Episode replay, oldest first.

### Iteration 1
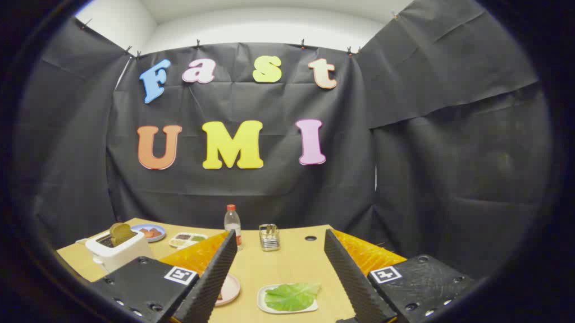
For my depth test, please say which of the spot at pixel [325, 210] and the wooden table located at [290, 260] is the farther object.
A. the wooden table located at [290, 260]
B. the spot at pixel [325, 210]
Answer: B
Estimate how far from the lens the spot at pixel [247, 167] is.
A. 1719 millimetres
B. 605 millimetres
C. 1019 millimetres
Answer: C

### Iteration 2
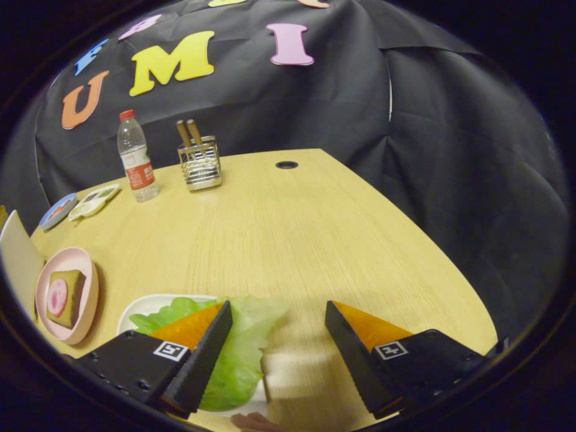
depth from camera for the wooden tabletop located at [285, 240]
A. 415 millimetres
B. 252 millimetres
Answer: B
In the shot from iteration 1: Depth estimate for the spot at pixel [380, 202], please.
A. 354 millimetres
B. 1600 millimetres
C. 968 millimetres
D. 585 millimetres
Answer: C

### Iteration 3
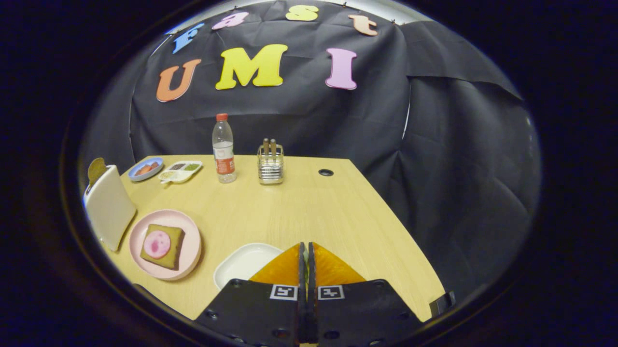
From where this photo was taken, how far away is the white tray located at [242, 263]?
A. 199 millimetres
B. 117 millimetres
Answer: A
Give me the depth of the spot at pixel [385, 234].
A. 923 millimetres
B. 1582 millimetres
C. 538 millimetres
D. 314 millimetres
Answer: D
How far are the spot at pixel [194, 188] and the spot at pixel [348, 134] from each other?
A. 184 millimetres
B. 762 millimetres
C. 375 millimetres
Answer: B
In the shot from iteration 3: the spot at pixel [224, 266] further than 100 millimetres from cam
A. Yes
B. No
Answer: A
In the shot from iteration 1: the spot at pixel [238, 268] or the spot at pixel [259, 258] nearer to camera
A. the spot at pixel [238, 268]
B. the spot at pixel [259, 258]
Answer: A

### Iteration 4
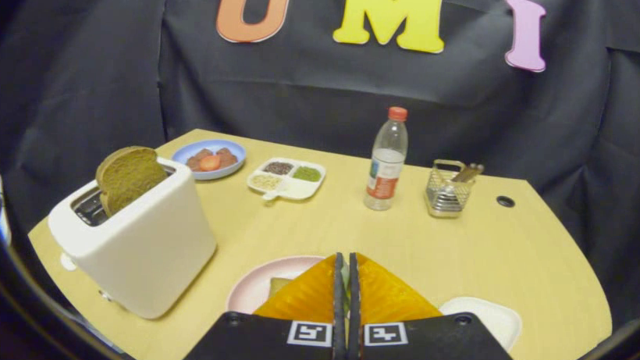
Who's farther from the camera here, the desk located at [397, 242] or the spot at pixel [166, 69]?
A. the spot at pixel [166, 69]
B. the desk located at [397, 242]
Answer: A
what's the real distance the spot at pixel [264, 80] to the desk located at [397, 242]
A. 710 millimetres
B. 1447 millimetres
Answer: A
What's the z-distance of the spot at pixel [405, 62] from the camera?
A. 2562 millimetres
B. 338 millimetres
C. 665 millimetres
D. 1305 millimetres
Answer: C
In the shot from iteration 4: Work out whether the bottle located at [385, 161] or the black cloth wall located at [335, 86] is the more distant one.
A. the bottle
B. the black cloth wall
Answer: B
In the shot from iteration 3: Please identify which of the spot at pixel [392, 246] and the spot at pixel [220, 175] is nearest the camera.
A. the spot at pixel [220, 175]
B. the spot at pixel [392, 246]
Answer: B
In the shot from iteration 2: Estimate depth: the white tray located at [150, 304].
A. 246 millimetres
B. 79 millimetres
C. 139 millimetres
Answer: C
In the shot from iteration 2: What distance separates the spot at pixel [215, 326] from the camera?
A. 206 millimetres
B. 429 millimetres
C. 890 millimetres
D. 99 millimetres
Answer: D
